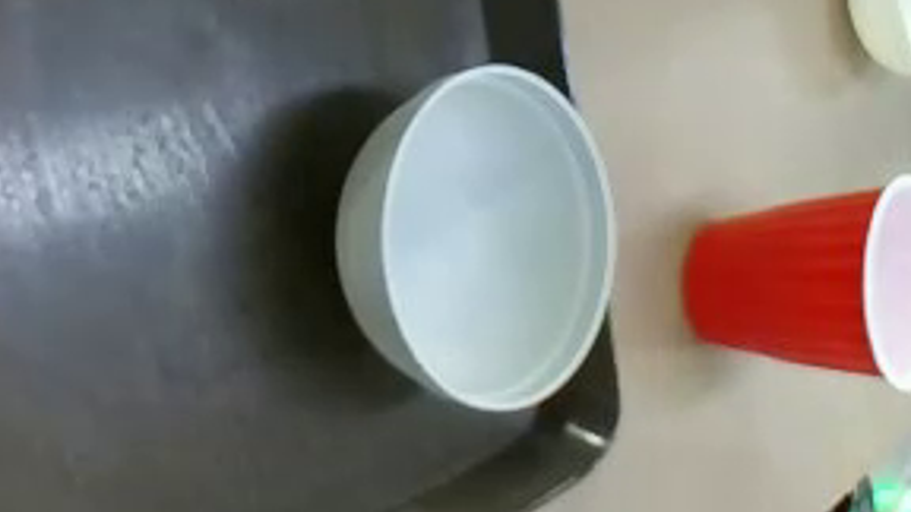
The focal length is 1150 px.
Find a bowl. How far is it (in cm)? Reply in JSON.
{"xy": [476, 213], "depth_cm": 42.7}
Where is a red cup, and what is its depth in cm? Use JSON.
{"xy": [833, 282], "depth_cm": 47.7}
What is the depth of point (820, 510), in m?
0.65
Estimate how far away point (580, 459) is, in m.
0.45
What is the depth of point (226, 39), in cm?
37.2
